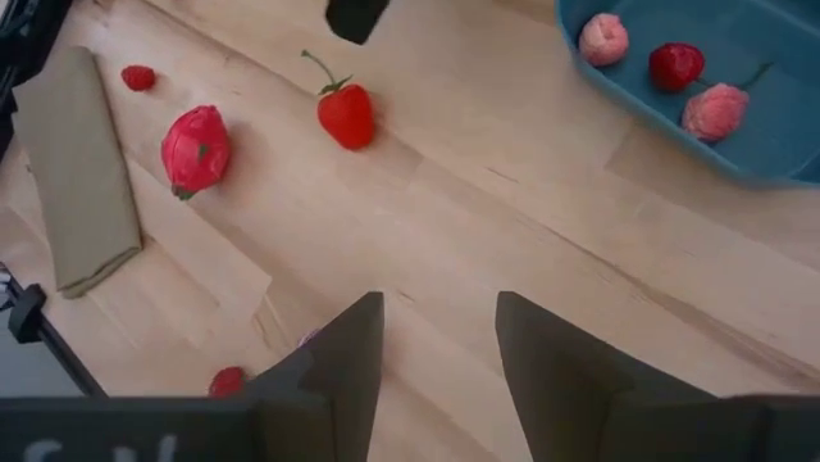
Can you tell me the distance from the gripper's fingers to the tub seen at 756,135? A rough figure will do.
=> 8 in, roughly.
